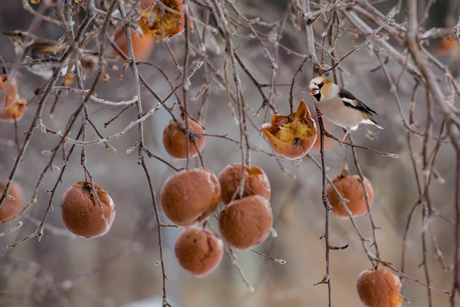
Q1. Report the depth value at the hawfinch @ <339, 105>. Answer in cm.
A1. 101.1 centimeters

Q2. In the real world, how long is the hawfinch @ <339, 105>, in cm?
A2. 14.4 centimeters

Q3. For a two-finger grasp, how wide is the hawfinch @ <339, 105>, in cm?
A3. 5.7 centimeters

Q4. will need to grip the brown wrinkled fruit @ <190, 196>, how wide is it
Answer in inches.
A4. 3.4 inches

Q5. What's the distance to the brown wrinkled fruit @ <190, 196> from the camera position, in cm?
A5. 82.2 centimeters

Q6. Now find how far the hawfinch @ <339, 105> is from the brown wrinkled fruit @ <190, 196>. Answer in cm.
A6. 33.2 centimeters

